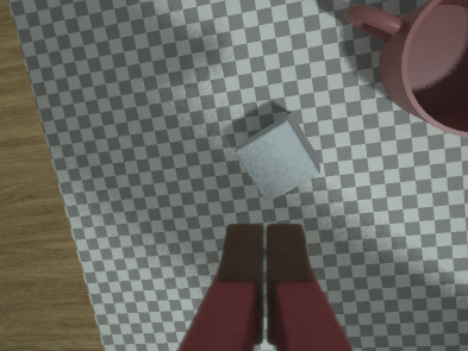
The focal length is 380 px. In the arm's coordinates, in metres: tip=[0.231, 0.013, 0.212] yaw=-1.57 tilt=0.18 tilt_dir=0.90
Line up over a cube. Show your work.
Cube: pixel (279, 158)
Where the gripper would land: (296, 142)
Error right in the picture ≈ -0.012 m
Error up in the picture ≈ -0.012 m
Picture right, in the arm's axes = (cos(yaw), sin(yaw)) = (cos(-1.57), sin(-1.57)) = (0.001, -1.000)
Picture up, in the arm's axes = (-sin(yaw), cos(yaw)) = (1.000, 0.001)
Move = error right · picture right + error up · picture up = -0.012 · (0.001, -1.000) + (-0.012) · (1.000, 0.001) = (-0.012, 0.012) m
New position = tip + move = (0.231, 0.013) + (-0.012, 0.012) = (0.219, 0.025) m
Length of the move = √((-0.012)² + 0.012²) = 0.017 m
Lined up to begin with (within 0.02 m)? 0.017 < 0.02, so yes
